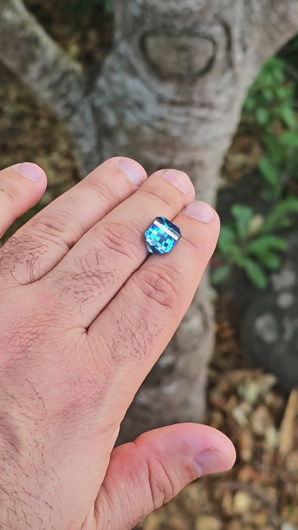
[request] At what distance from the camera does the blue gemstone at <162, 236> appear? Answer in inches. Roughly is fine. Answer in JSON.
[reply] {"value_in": 9}
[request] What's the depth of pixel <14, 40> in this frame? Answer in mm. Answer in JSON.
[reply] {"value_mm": 286}
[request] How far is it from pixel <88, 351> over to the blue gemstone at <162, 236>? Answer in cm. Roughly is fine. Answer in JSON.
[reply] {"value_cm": 5}
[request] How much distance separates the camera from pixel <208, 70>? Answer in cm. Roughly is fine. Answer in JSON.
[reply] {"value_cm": 26}
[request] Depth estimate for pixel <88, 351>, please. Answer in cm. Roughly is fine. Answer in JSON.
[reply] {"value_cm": 22}
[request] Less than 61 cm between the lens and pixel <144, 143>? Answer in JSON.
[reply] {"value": true}
